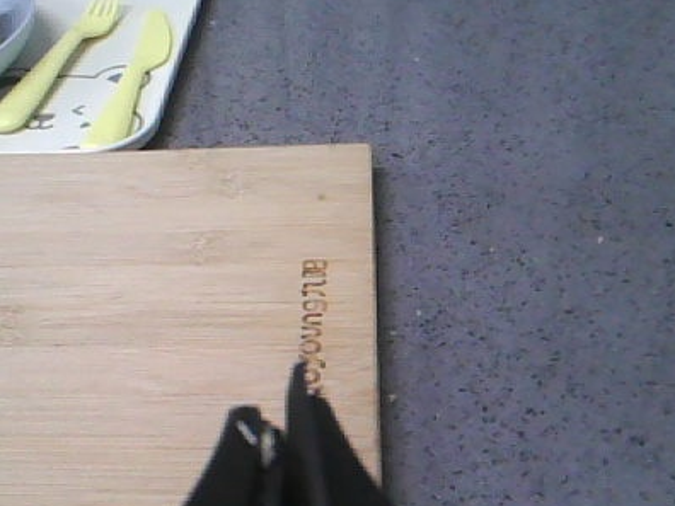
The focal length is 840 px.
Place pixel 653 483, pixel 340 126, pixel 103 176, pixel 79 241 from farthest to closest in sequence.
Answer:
pixel 340 126 > pixel 103 176 > pixel 79 241 > pixel 653 483

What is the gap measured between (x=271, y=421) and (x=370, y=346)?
0.652ft

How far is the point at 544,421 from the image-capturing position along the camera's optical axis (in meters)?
0.298

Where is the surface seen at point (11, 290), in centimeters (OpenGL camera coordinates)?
(-13.1, -1.5, -33.0)

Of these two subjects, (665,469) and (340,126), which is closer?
(665,469)

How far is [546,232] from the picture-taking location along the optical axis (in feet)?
1.224

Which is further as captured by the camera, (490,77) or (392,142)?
(490,77)

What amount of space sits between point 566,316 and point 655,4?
28.3cm

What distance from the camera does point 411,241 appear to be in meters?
0.372

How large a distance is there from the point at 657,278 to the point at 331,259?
5.13 inches

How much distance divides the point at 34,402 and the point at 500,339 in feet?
0.566

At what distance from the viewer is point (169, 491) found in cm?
26.0

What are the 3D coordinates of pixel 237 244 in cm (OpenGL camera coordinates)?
(-4.2, 0.4, -34.7)

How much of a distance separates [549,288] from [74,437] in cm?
19.2

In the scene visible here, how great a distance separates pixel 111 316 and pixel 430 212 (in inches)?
6.00

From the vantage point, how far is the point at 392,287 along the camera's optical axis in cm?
35.0

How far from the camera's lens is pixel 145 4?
0.557 m

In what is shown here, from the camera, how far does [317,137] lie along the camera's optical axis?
435 millimetres

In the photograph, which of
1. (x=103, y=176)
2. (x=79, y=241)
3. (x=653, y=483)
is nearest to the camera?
(x=653, y=483)

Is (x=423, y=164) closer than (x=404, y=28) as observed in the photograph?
Yes

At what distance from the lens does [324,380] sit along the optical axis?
0.958 feet

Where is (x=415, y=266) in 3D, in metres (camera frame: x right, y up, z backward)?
(0.033, -0.006, -0.359)

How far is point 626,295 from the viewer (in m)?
0.343
